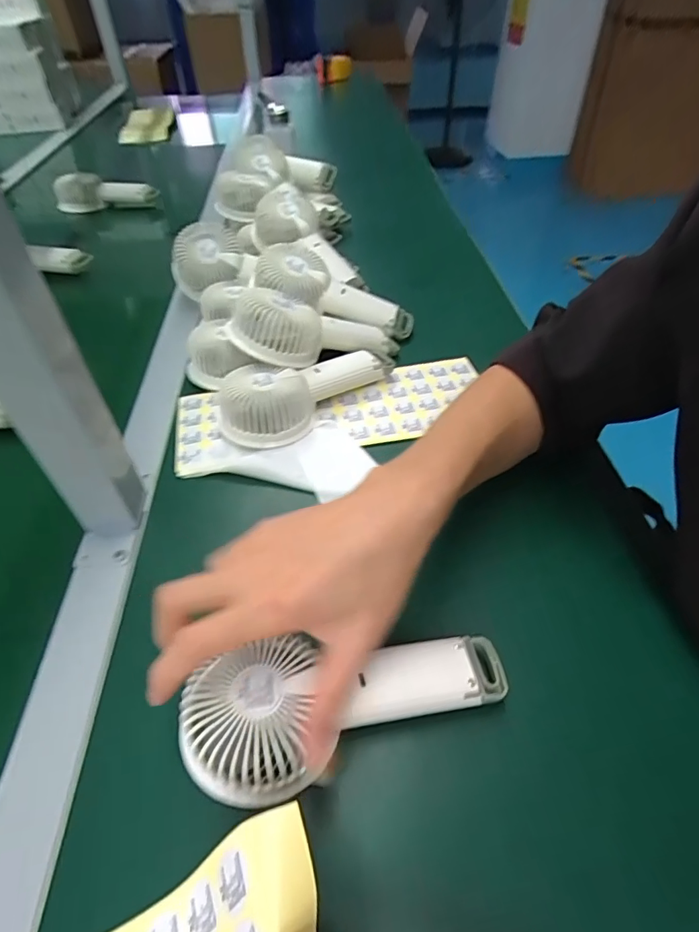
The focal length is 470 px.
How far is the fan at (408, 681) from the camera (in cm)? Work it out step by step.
Edges: (189, 776), (486, 637)
Real size: about 18.4 cm
Size in pixels = sqrt((486 - 189)^2 + (776 - 637)^2) = 328 px
Distance = focal length * real size / size in pixels = 470 * 18.4 / 328 = 26.4 cm
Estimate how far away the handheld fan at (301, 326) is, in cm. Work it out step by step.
Edges: (234, 302), (390, 359)
Real size: about 17.1 cm
Size in pixels = sqrt((390 - 234)^2 + (359 - 302)^2) = 166 px
Distance = focal length * real size / size in pixels = 470 * 17.1 / 166 = 48.4 cm
